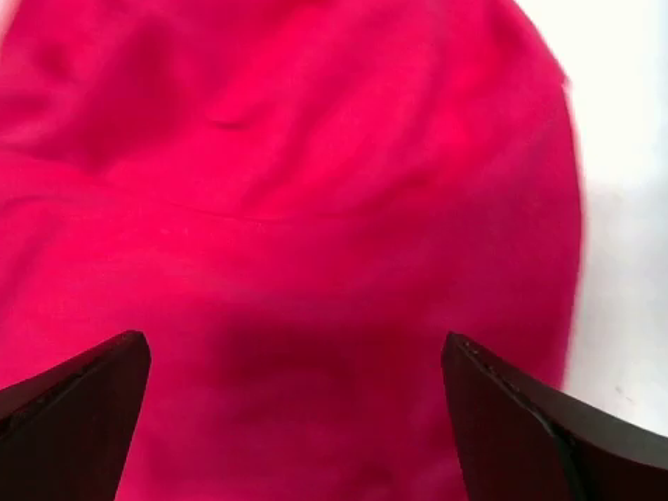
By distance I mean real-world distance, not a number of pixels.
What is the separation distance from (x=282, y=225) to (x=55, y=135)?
0.082 meters

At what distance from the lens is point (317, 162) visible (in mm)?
182

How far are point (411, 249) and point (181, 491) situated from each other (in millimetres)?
120

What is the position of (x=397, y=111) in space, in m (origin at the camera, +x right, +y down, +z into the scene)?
(0.020, -0.044, 0.177)

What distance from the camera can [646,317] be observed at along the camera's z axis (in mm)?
183

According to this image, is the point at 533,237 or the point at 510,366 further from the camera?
the point at 533,237

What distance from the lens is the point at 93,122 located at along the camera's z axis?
0.602 ft

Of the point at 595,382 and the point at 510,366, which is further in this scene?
the point at 595,382

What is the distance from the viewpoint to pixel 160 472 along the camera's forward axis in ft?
0.632

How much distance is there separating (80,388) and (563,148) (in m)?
0.155

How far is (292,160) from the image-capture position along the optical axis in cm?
18.2

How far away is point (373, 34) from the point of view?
0.572ft

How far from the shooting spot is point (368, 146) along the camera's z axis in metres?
0.179

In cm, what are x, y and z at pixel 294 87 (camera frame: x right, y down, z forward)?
(-1.3, -5.2, 17.9)

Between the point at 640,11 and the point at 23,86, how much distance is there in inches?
7.81

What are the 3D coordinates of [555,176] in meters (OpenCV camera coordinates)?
(0.071, -0.024, 0.180)

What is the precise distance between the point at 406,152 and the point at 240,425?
110 millimetres

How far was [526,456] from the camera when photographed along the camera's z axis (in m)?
0.092

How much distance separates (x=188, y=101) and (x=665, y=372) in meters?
0.183

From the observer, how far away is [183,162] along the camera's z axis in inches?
7.24

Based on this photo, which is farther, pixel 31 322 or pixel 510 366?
pixel 31 322
